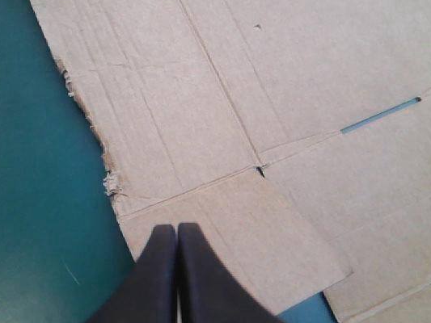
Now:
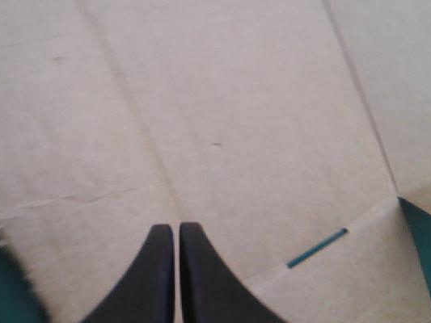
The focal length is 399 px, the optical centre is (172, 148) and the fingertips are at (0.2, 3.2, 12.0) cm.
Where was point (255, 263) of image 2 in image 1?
[302, 128]
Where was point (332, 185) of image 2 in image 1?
[396, 55]
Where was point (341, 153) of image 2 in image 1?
[404, 24]
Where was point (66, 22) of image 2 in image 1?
out of view
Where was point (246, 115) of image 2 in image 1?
[287, 0]
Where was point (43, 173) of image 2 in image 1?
[104, 47]
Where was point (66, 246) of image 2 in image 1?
[118, 98]
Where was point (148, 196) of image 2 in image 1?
[189, 67]
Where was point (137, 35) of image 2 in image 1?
out of view
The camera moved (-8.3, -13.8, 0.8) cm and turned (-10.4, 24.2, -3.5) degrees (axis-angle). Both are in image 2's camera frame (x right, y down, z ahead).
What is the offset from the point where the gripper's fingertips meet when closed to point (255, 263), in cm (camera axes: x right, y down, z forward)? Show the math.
Same point in image 1: (302, 128)
Lens distortion: small
Without the rotation = (302, 128) rotated by (10.4, -24.2, 3.5) degrees = (133, 58)
Parallax in y = 58 − 263 = -205 px
Pixels from centre = 58 − 148 = -90 px
Depth = (focal length × move down − pixels from centre × move ahead) ÷ parallax = (399 × (-13.8) − (-90) × 0.8) ÷ (-205) = (-5506.2 − (-72)) ÷ (-205) = -5434.2 ÷ (-205) = 26.5 cm
Right of the camera = (x − centre x) × depth ÷ focal length = (255 − 172) × 26.5 ÷ 399 = 5.5 cm
Down from the camera = (y − centre y) × depth ÷ focal length = (263 − 148) × 26.5 ÷ 399 = 7.6 cm
Offset = (right, down, depth) − fingertips = (5.5, 7.6, 26.5) − (0.2, 3.2, 12.0) = (5.3, 4.4, 14.5) cm
Between the fingers? no
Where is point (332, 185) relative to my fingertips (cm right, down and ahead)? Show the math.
Same point in image 1: (396, 55)
Lens distortion: small
Without the rotation = (396, 55) rotated by (10.4, -24.2, 3.5) degrees = (220, 0)
Parallax in y = 0 − 185 = -185 px
Pixels from centre = 0 − 148 = -148 px
Depth = (focal length × move down − pixels from centre × move ahead) ÷ parallax = (399 × (-13.8) − (-148) × 0.8) ÷ (-185) = (-5506.2 − (-118.4)) ÷ (-185) = -5387.8 ÷ (-185) = 29.1 cm
Right of the camera = (x − centre x) × depth ÷ focal length = (332 − 172) × 29.1 ÷ 399 = 11.7 cm
Down from the camera = (y − centre y) × depth ÷ focal length = (185 − 148) × 29.1 ÷ 399 = 2.7 cm
Offset = (right, down, depth) − fingertips = (11.7, 2.7, 29.1) − (0.2, 3.2, 12.0) = (11.5, -0.5, 17.1) cm
Between the fingers? no
